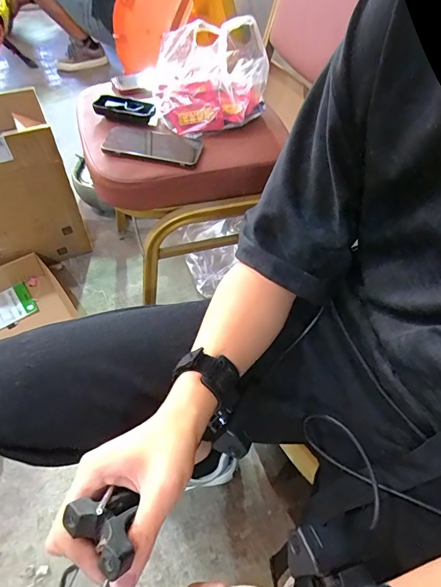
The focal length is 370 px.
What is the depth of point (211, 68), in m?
0.615
